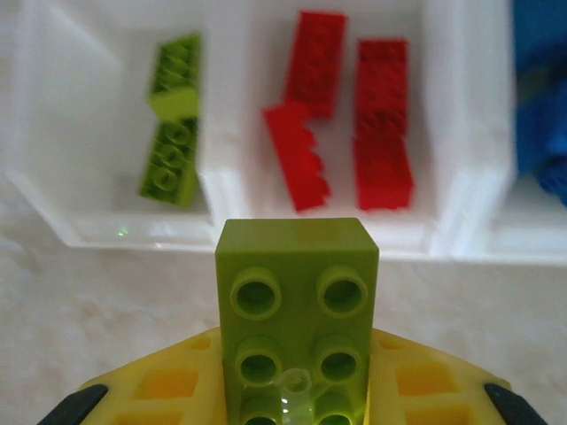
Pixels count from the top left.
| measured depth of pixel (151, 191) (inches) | 9.2 |
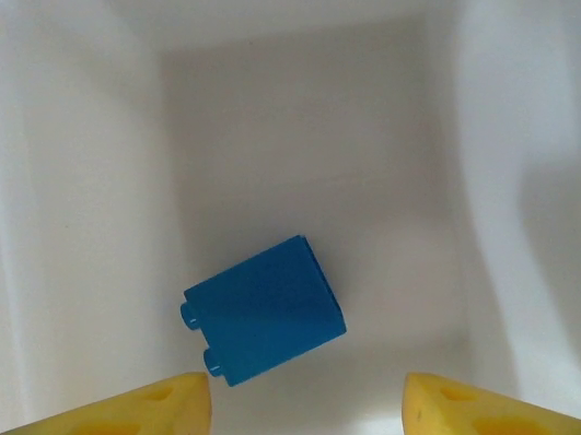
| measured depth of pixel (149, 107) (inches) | 5.9 |
